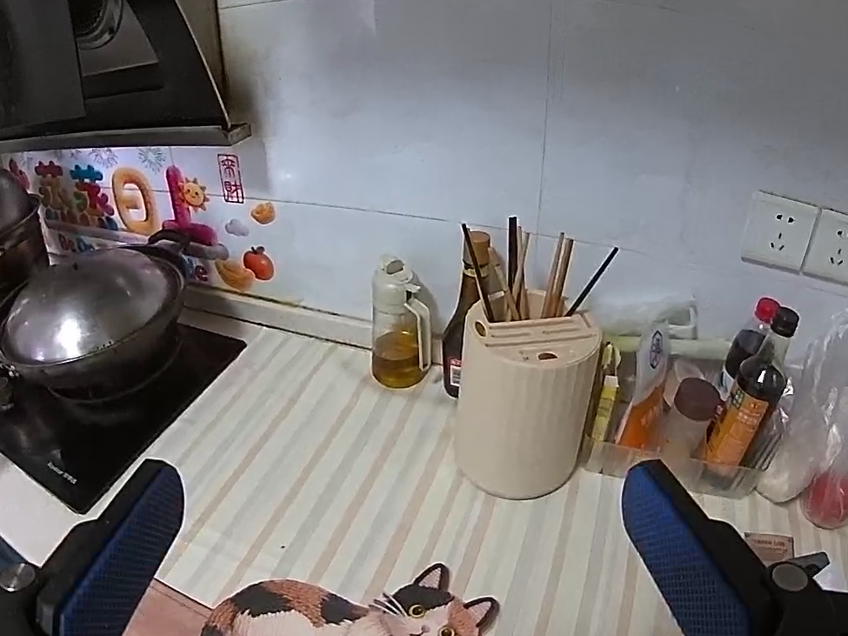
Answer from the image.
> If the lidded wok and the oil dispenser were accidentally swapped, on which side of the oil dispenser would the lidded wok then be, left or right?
Right.
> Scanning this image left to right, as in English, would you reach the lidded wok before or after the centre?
Before.
